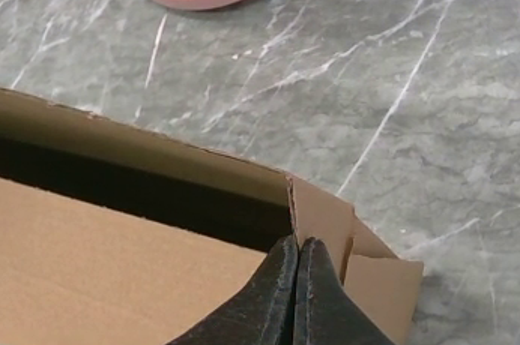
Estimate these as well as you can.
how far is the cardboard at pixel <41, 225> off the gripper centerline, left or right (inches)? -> left: 3.8
